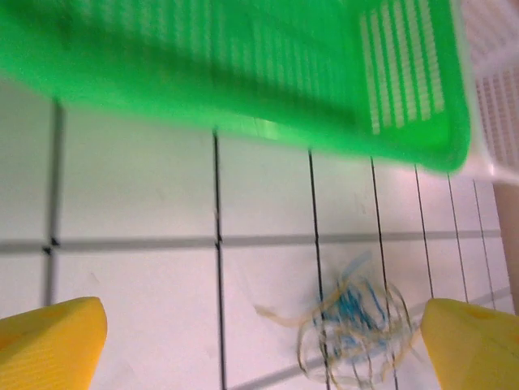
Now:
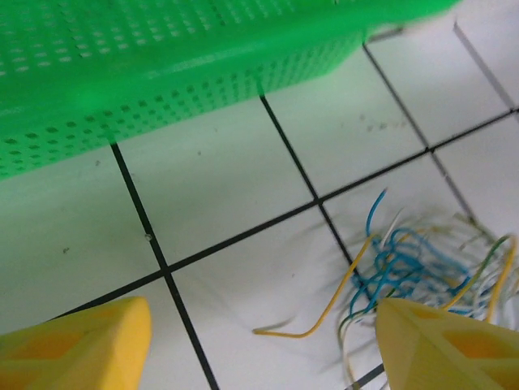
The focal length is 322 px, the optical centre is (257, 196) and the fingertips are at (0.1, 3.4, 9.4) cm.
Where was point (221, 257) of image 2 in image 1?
[254, 248]
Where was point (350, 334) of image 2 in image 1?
[306, 333]
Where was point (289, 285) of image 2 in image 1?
[285, 286]
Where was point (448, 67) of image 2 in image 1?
[405, 192]
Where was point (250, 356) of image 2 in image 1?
[248, 322]
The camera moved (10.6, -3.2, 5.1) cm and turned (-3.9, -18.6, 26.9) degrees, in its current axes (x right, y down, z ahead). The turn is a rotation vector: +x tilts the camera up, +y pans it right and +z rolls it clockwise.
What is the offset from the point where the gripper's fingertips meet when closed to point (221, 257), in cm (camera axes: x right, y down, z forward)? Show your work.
Same point in image 1: (254, 248)
Lens distortion: small
Without the rotation = (254, 248) rotated by (3.9, 18.6, -26.9) degrees = (378, 199)
Parallax in x = 378 - 221 = 157 px
Pixels from centre = 378 - 257 = 121 px
Depth = (focal length · move right - pixels from centre · move ahead) / parallax = (322 · 10.6 - 121 · 5.1) / 157 = (3413.2 - 617.1) / 157 = 2796.1 / 157 = 17.8 cm
Right of the camera = (x - centre x) · depth / focal length = (221 - 257) · 17.8 / 322 = -2.0 cm
Down from the camera = (y - centre y) · depth / focal length = (257 - 196) · 17.8 / 322 = 3.4 cm
From the fingertips = (right, down, depth) - fingertips = (-2.0, 3.4, 17.8) - (0.1, 3.4, 9.4) = (-2.1, 0.0, 8.4) cm
Is that point where the fingertips would close? no
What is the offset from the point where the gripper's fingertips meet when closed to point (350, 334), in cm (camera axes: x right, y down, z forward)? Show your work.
Same point in image 1: (306, 333)
Lens distortion: small
Without the rotation = (306, 333) rotated by (3.9, 18.6, -26.9) degrees = (478, 259)
Parallax in x = 478 - 350 = 128 px
Pixels from centre = 478 - 257 = 221 px
Depth = (focal length · move right - pixels from centre · move ahead) / parallax = (322 · 10.6 - 221 · 5.1) / 128 = (3413.2 - 1127.1) / 128 = 2286.1 / 128 = 17.9 cm
Right of the camera = (x - centre x) · depth / focal length = (350 - 257) · 17.9 / 322 = 5.2 cm
Down from the camera = (y - centre y) · depth / focal length = (334 - 196) · 17.9 / 322 = 7.7 cm
From the fingertips = (right, down, depth) - fingertips = (5.2, 7.7, 17.9) - (0.1, 3.4, 9.4) = (5.1, 4.3, 8.5) cm
Is that point where the fingertips would close? no
